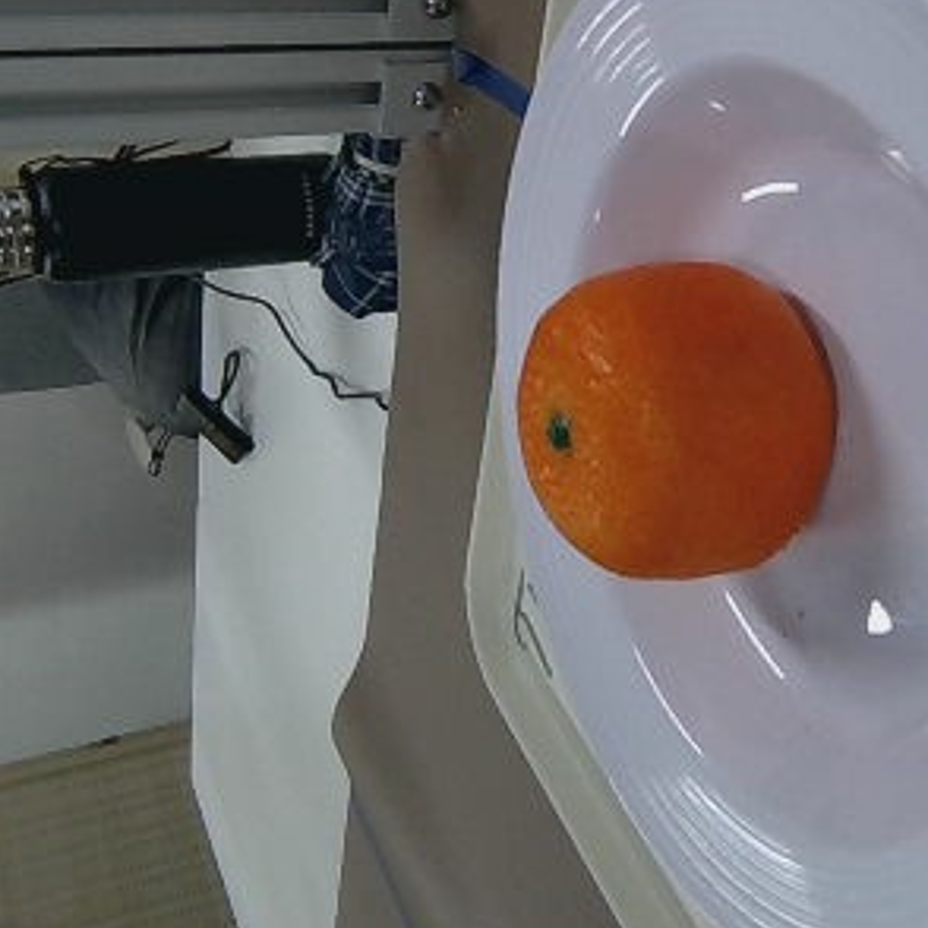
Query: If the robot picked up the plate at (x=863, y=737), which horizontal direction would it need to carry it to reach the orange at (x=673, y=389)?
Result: Left
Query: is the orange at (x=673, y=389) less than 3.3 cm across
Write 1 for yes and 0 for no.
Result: 0
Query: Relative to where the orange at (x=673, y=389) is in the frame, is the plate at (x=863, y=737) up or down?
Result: Down
